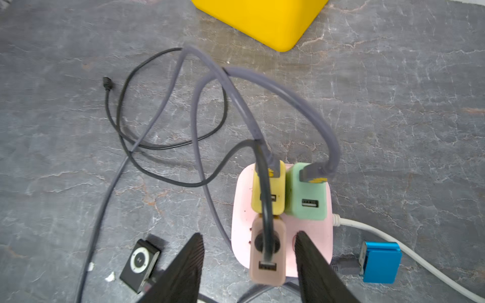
1. Robot, how far forward along the gripper's axis is the yellow adapter at pixel (276,182) from your fingertips?
a) 0.04 m b) 0.14 m c) 0.24 m d) 0.08 m
a
2. how much distance between gripper fingers and the pink charger block
a) 0.09 m b) 0.16 m
a
3. For a straight-on approach to the yellow adapter at pixel (276,182), what lateral and vertical repositioning does the gripper need first?
a) left 0.02 m; up 0.01 m b) right 0.02 m; up 0.01 m
b
